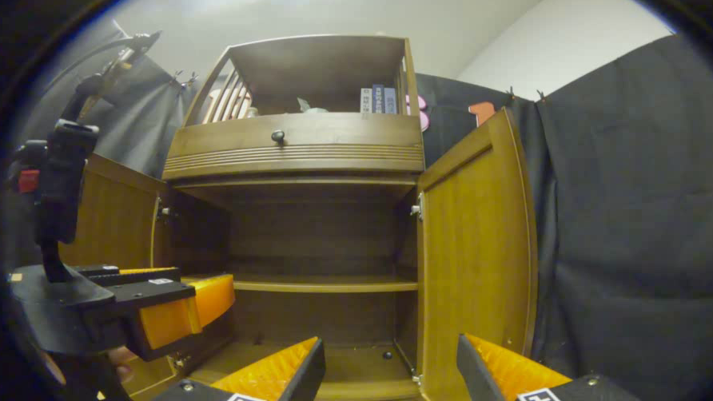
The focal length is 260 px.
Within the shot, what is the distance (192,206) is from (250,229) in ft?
0.806

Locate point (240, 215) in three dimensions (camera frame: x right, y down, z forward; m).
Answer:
(-0.382, 0.044, 0.782)

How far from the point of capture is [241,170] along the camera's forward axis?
0.472 m

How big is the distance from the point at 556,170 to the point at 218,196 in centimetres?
133.7

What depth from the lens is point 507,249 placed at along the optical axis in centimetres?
21.8

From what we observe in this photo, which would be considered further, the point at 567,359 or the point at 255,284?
the point at 567,359

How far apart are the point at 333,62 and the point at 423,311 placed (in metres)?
0.893

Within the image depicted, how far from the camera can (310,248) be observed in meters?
0.779

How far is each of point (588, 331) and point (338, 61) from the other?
4.947 ft

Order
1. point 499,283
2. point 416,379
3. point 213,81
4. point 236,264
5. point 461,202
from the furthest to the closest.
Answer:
point 236,264
point 213,81
point 416,379
point 461,202
point 499,283

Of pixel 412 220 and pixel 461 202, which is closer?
pixel 461 202

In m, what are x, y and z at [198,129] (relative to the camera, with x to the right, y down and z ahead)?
(-0.371, -0.202, 0.501)

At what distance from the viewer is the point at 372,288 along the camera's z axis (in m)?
0.455

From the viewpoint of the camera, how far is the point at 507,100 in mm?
1098

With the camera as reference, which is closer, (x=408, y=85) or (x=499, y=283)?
(x=499, y=283)

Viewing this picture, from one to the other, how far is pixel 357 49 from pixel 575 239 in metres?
1.169

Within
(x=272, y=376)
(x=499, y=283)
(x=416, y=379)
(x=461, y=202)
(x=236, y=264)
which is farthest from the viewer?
(x=236, y=264)

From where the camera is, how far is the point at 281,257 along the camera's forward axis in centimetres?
76.6

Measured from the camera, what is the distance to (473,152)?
28.9 cm

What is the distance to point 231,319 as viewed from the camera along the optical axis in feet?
2.401

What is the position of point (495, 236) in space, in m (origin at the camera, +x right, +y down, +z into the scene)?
(0.147, 0.041, 0.241)

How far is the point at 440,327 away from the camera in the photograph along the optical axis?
0.364 m

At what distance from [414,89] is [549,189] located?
2.733ft
